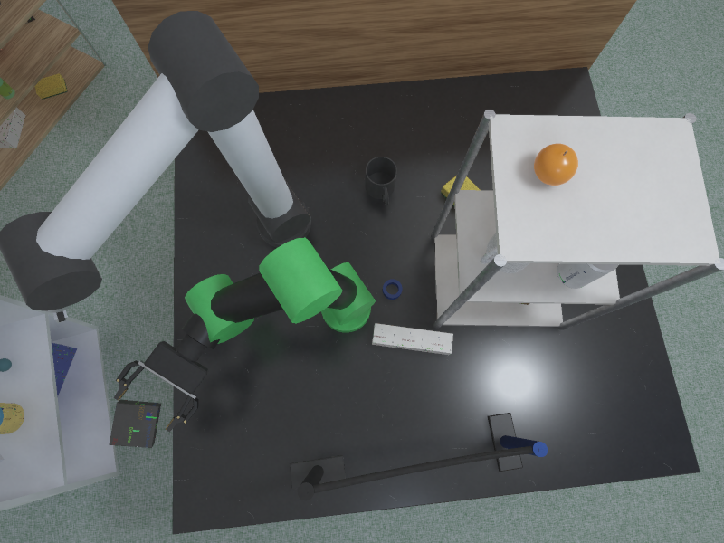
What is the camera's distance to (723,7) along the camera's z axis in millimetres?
2288

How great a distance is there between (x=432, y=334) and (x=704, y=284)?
1.416 metres

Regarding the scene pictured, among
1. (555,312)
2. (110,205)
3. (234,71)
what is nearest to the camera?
(234,71)

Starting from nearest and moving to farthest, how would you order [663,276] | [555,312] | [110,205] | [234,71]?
[234,71]
[110,205]
[555,312]
[663,276]

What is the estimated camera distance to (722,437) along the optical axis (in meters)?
1.740

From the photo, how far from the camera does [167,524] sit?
64.39 inches

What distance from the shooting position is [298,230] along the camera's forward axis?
1.205 metres

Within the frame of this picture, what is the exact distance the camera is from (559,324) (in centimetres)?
119.5

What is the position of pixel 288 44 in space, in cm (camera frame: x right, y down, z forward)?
(-18.9, -58.0, 121.6)

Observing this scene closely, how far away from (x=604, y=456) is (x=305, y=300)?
86.3cm

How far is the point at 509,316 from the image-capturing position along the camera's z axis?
1.199m

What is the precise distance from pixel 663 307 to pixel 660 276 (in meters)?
0.126

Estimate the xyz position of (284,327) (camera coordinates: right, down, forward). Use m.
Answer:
(-0.195, 0.140, 1.195)

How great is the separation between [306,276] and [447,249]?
0.606m

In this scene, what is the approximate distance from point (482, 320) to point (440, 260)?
188mm

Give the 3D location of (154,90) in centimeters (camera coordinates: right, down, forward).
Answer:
(-28.6, -24.9, 65.5)

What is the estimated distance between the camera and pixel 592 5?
1196 mm

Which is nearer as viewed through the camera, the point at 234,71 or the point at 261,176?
the point at 234,71

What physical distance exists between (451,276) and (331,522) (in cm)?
101.0

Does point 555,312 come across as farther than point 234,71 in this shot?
Yes

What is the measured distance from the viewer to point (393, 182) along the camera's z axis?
4.034 ft

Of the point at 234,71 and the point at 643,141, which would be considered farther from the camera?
the point at 643,141

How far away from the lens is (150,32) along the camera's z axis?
3.713ft
